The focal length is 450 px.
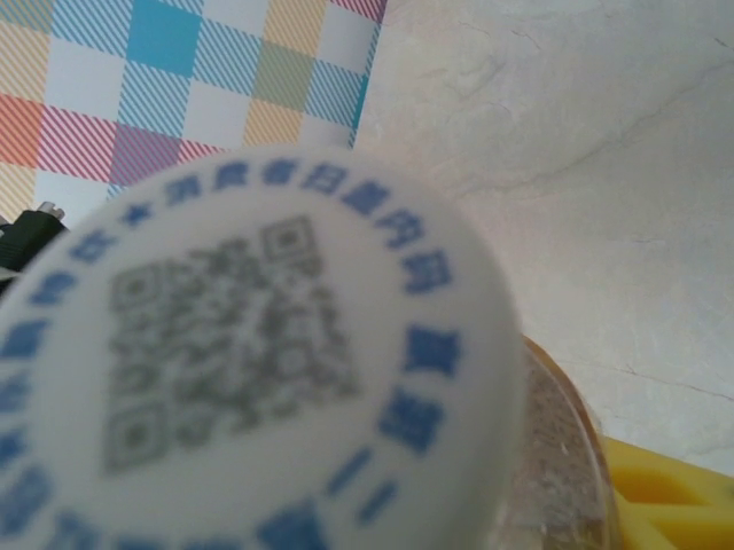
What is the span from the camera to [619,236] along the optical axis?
0.288 meters

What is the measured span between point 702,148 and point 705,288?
0.260ft

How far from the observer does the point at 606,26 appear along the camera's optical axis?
318 mm

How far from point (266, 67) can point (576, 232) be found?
1.836 ft

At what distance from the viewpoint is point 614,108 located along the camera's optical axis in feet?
0.995

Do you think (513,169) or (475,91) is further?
(475,91)

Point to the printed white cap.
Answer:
[252,367]

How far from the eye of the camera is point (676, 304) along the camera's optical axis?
25.1 centimetres

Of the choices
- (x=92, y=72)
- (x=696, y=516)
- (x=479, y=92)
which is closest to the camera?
(x=696, y=516)

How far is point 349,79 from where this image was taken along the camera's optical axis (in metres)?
0.747

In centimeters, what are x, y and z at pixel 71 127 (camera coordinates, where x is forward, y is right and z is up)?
(61.0, -39.6, 20.4)

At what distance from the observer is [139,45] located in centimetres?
61.8

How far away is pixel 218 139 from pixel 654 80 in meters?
0.581

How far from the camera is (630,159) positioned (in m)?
0.288

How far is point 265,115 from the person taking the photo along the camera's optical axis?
709 mm

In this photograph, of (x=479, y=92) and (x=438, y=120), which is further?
(x=438, y=120)

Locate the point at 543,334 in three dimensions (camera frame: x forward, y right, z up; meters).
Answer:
(0.332, 0.134, -0.042)

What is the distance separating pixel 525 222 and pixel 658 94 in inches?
4.81
